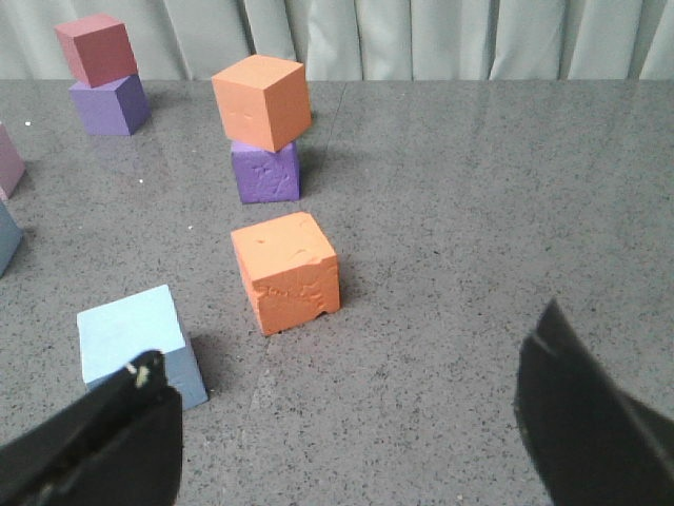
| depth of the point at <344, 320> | 396 millimetres |
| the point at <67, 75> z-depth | 800 millimetres |
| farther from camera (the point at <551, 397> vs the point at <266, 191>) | the point at <266, 191> |
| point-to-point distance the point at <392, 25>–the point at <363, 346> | 469 millimetres |
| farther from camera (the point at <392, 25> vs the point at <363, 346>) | the point at <392, 25> |
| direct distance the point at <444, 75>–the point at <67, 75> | 566 millimetres |
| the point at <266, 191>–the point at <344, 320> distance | 175 millimetres |
